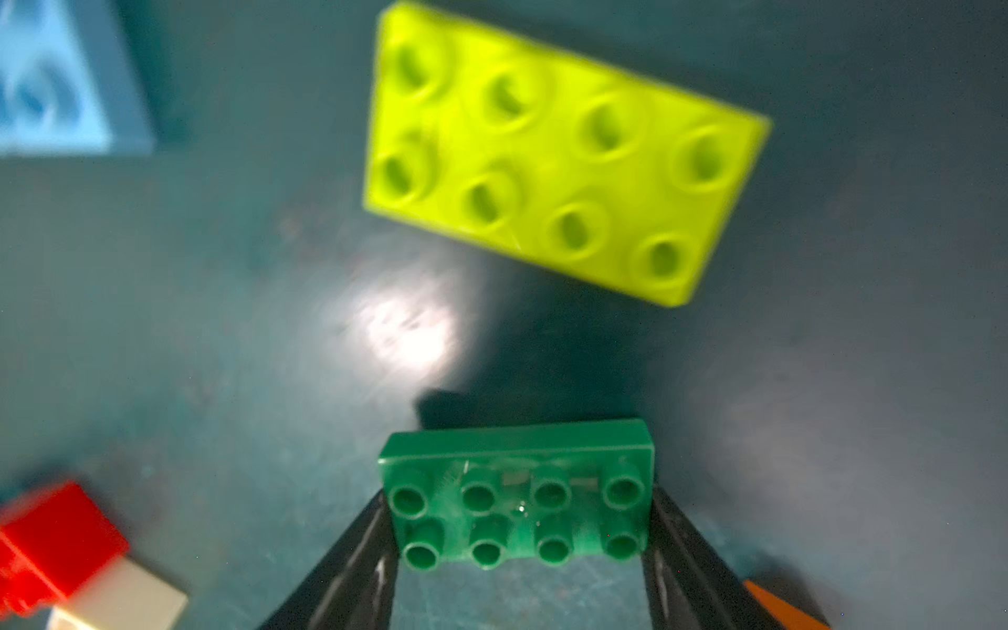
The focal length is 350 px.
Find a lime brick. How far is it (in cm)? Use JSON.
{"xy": [537, 154], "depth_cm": 6.0}
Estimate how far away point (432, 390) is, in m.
0.094
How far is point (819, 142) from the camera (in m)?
0.064
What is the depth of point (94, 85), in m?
0.070
